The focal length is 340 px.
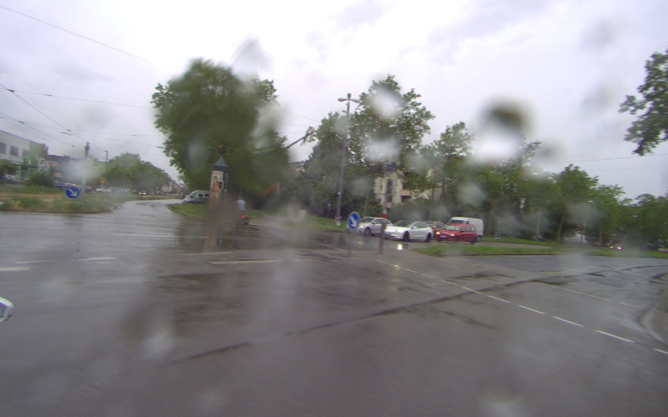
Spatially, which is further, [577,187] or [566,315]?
[577,187]

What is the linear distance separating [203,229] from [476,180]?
40.3m

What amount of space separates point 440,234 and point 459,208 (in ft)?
126

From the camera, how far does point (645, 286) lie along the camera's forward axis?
1374cm

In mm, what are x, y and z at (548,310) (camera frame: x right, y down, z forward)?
(4395, 1831, 7071)

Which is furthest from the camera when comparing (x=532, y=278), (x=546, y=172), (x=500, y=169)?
(x=500, y=169)

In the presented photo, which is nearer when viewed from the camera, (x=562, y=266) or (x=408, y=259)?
(x=408, y=259)

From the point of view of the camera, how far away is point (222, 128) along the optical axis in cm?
3403

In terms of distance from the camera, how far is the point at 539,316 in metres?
6.52

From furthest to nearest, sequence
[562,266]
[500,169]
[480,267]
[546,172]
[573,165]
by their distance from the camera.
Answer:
[573,165] > [500,169] > [546,172] > [562,266] > [480,267]

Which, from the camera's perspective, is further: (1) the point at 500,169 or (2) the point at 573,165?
(2) the point at 573,165

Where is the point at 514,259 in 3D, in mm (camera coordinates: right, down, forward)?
(9652, 2180, 18561)

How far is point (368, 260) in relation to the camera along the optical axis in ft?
35.8

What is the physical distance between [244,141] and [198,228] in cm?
2086

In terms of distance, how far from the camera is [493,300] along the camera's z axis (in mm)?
7323

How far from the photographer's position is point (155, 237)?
11.0m

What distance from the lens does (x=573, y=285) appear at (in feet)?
36.0

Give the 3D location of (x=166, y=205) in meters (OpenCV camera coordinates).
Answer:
(-20.74, -1.39, 42.03)

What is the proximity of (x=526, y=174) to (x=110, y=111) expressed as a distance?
179 ft

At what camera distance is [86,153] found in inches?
770

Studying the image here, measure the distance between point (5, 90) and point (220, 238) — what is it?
1493 centimetres

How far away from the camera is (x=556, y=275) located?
44.2 ft

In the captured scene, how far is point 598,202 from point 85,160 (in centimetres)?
7845
